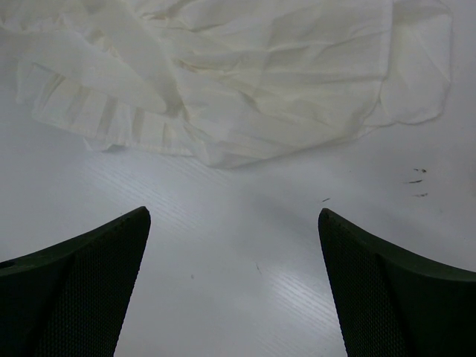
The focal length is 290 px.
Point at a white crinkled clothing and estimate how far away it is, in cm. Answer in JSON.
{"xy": [230, 83], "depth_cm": 24.4}
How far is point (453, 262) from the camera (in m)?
0.268
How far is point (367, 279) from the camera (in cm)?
8.9
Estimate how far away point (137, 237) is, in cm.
13.3
